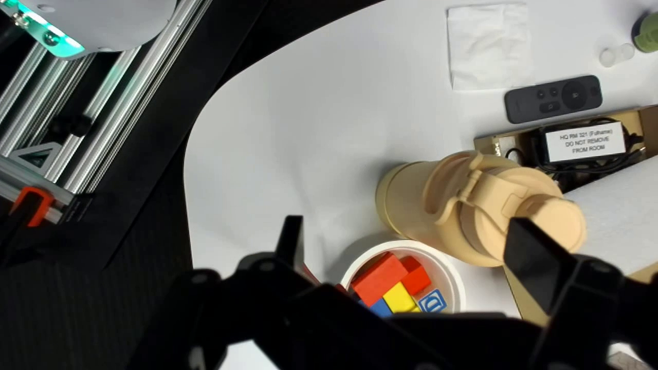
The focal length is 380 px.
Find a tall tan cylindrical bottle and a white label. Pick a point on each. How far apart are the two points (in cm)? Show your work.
Tall tan cylindrical bottle: at (451, 199), depth ≈ 26.7 cm
White label: at (579, 143), depth ≈ 46.2 cm
Difference in the image plane ≈ 22.7 cm
Depth difference = 46.2 − 26.7 = 19.5 cm
Straight-line distance = √(difference in the image plane² + depth difference²) = √(22.7² + 19.5²) = 29.9 cm
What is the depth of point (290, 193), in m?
0.468
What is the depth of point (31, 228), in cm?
43.5
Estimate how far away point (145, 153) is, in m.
0.445
